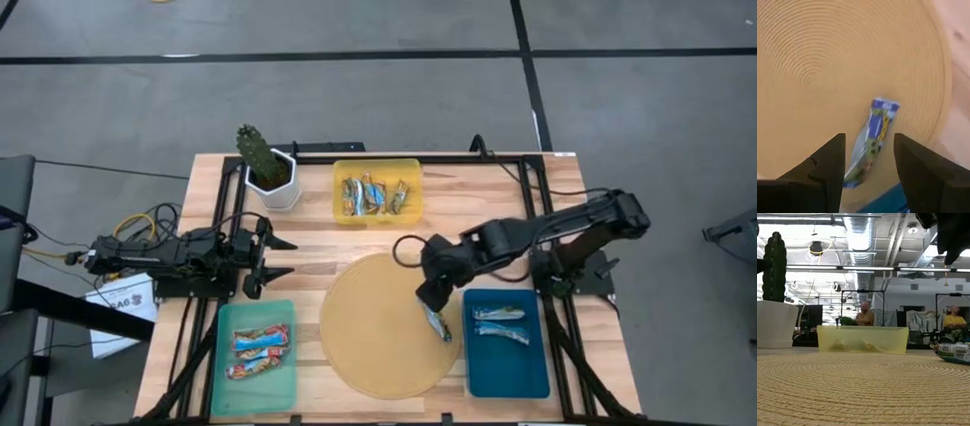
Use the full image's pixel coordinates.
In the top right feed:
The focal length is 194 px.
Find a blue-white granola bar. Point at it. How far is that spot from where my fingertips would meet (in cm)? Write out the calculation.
Where the fingertips would meet: pixel (870, 140), depth ≈ 10.9 cm
Blue-white granola bar: pixel (876, 131), depth ≈ 24.1 cm
Forward = object depth − fingertip depth = 24.1 − 10.9 = 13.2 cm
Right of the fingertips ≈ 2.0 cm
Down from the fingertips ≈ 1.1 cm
Straight-line distance = √(forward² + right² + down²) = √(13.2² + 2.0² + 1.1²) = 13.4 cm
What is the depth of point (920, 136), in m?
0.25
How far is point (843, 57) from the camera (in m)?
0.27
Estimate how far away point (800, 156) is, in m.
0.31
